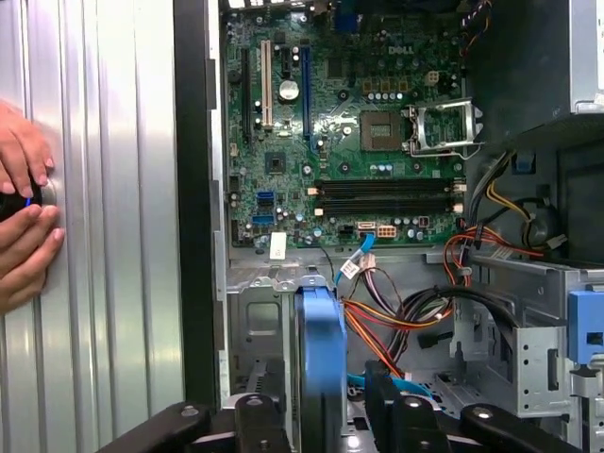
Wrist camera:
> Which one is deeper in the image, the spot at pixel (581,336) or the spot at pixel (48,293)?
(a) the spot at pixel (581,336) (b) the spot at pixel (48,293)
(b) the spot at pixel (48,293)
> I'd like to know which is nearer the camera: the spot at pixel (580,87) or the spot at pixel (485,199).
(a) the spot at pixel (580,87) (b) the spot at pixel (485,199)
(a) the spot at pixel (580,87)
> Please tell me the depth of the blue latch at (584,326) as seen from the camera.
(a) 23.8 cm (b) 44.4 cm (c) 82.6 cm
(a) 23.8 cm
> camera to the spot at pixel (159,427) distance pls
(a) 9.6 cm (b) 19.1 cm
(a) 9.6 cm
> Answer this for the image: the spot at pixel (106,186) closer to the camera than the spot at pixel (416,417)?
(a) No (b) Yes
(a) No
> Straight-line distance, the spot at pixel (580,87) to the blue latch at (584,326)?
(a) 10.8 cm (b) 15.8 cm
(b) 15.8 cm
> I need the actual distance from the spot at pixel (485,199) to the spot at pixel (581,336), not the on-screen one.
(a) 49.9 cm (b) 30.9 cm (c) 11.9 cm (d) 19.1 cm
(d) 19.1 cm
